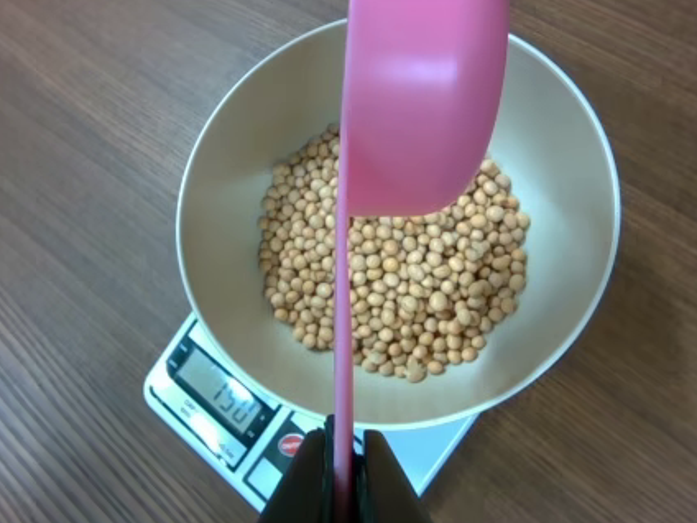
Am I right that the spot at pixel (x=605, y=106) is closer to the camera than the spot at pixel (x=365, y=497), or not? Format: JSON
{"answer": false}
how far away is the spot at pixel (x=416, y=255) from the camera in this shot
In mm, please. Format: JSON
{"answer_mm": 237}
Give me the range from the camera to the spot at pixel (x=56, y=111). In mm, please. Format: JSON
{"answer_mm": 376}
Estimate the distance from the camera to the spot at pixel (x=148, y=507). In mm, please. Format: JSON
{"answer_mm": 292}
Give me the range from the camera to the spot at pixel (x=438, y=462). In mm, please. Format: JSON
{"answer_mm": 251}
What's the z-distance of the spot at pixel (x=660, y=314) from the camera (mm)? Format: JSON
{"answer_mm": 269}
